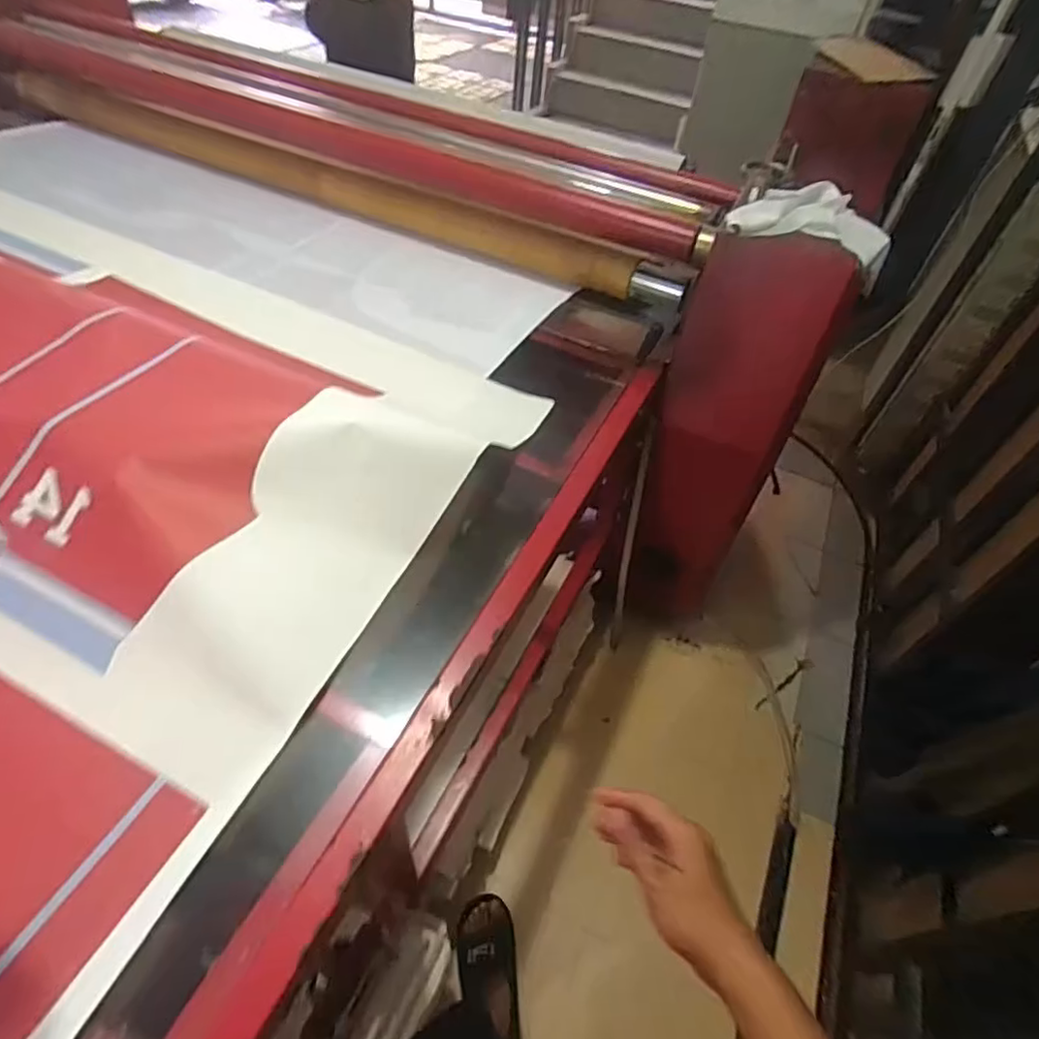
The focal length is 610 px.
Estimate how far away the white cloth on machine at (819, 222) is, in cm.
110.2
